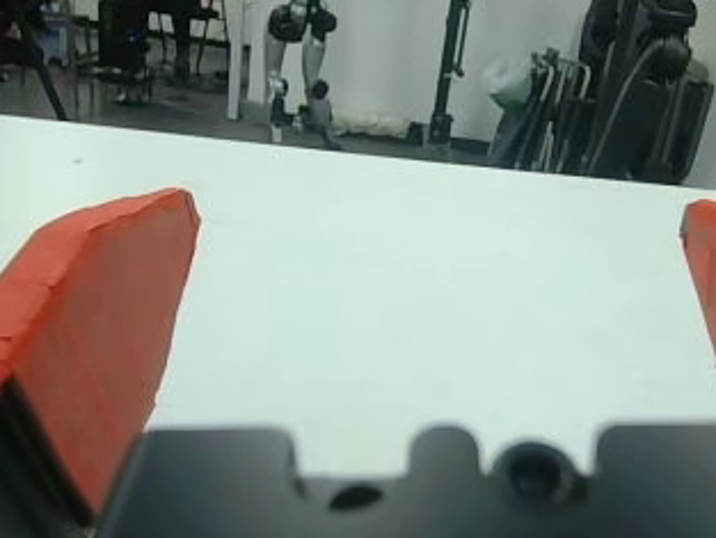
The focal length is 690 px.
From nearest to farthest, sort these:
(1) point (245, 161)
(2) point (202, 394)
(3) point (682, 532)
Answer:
(3) point (682, 532) → (2) point (202, 394) → (1) point (245, 161)

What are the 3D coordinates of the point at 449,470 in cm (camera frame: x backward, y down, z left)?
(-5.8, 1.7, -0.8)

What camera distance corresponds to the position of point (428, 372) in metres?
0.302

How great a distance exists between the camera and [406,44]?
128.21 inches

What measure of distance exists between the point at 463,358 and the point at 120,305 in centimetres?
22.6

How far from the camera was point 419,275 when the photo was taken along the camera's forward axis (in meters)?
0.403

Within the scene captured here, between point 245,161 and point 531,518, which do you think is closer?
point 531,518

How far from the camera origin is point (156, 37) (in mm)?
4101

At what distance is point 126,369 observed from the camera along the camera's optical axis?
0.111 metres

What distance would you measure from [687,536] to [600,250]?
1.473 ft

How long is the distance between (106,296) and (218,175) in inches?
17.35

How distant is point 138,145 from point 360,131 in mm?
2849

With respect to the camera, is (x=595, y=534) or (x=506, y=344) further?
(x=506, y=344)

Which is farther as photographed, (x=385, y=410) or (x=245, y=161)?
(x=245, y=161)

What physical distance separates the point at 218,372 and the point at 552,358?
154 mm

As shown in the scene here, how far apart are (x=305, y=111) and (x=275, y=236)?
2.506 m

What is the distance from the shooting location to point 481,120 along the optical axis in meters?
3.436

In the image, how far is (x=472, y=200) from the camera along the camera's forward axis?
55.9cm

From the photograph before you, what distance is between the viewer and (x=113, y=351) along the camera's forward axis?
107mm

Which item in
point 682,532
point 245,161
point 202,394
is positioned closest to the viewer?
point 682,532

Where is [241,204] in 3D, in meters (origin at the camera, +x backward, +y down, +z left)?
(-0.482, -0.043, 0.078)

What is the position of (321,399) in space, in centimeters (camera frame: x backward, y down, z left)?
(-27.6, 5.2, 1.4)

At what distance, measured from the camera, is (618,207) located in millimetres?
578
